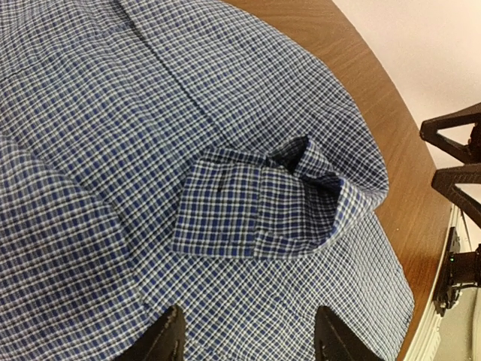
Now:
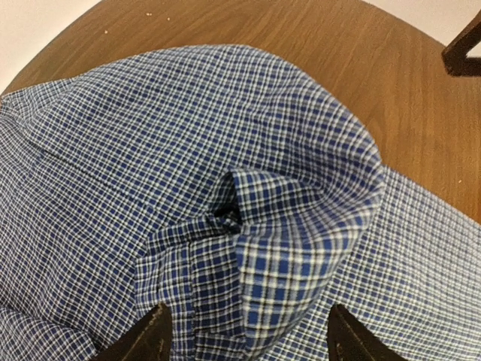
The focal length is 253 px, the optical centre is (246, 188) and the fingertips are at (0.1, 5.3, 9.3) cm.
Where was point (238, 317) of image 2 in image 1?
[295, 227]
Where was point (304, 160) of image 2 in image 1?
[336, 157]
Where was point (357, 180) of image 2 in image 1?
[371, 182]
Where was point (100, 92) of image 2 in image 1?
[209, 18]
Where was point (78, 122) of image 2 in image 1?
[177, 26]
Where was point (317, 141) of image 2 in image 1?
[353, 150]
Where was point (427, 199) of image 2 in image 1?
[377, 226]
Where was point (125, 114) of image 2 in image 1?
[220, 48]
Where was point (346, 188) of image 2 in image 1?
[362, 184]
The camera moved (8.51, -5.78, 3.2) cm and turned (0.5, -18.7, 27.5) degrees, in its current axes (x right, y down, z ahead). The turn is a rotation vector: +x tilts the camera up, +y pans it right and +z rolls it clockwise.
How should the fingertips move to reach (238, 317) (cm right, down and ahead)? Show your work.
In image 1: (295, 227)
Lens distortion: large, but it mostly cancels out here
With the camera's turn undone = (295, 227) rotated by (-0.5, 18.7, -27.5) degrees = (403, 182)
Shift in x = 403 - 238 = 165 px
Pixels from centre = 403 - 246 = 157 px
Depth = (focal length * move right - pixels from centre * move ahead) / shift = (253 * 8.51 - 157 * 3.2) / 165 = (2153.03 - 502.4) / 165 = 1650.63 / 165 = 10.0 cm
Right of the camera ~ -0.4 cm
Down from the camera ~ 5.6 cm
From the fingertips = (right, down, depth) - fingertips = (-0.4, 5.6, 10.0) - (0.1, 5.3, 9.3) = (-0.5, 0.3, 0.7) cm
Between the fingers? yes
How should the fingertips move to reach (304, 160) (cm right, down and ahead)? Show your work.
In image 1: (336, 157)
Lens distortion: small
With the camera's turn undone = (336, 157) rotated by (-0.5, 18.7, -27.5) degrees = (411, 87)
Shift in x = 411 - 304 = 107 px
Pixels from centre = 411 - 246 = 165 px
Depth = (focal length * move right - pixels from centre * move ahead) / shift = (253 * 8.51 - 165 * 3.2) / 107 = (2153.03 - 528) / 107 = 1625.03 / 107 = 15.2 cm
Right of the camera = (x - centre x) * depth / focal length = (304 - 246) * 15.2 / 253 = 3.5 cm
Down from the camera = (y - centre y) * depth / focal length = (160 - 188) * 15.2 / 253 = -1.7 cm
From the fingertips = (right, down, depth) - fingertips = (3.5, -1.7, 15.2) - (0.1, 5.3, 9.3) = (3.4, -7.0, 5.9) cm
Between the fingers? no
